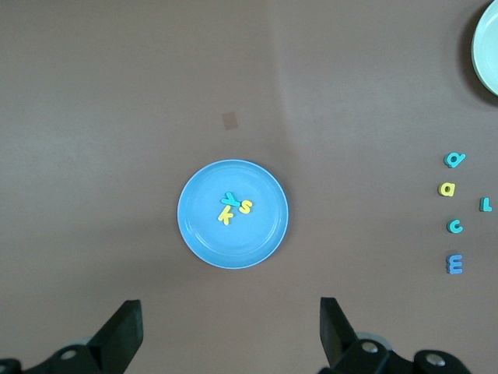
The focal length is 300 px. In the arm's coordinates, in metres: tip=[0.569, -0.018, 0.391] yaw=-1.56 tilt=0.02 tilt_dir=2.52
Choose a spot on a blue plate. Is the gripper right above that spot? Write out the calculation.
Blue plate: at (203, 242)
Spot straight below the gripper: (249, 201)
Error right in the image ≈ -0.085 m
Error up in the image ≈ -0.074 m
Image right, in the arm's axes = (cos(yaw), sin(yaw)) = (cos(-1.56), sin(-1.56)) = (0.011, -1.000)
Image up, in the arm's axes = (-sin(yaw), cos(yaw)) = (1.000, 0.011)
Move = error right × image right + error up × image up = -0.085 × (0.011, -1.000) + (-0.074) × (1.000, 0.011) = (-0.075, 0.084) m
Target = tip + move = (0.569, -0.018) + (-0.075, 0.084) = (0.494, 0.066) m
Length of the move = √((-0.075)² + 0.084²) = 0.113 m
Lined up (within 0.02 m)? 0.113 ≥ 0.02, so no
